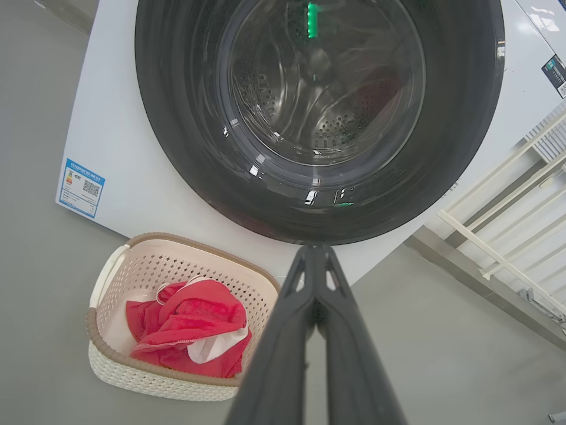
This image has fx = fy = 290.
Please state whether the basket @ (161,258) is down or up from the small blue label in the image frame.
down
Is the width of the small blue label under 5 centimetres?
no
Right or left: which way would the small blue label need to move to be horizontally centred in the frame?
right
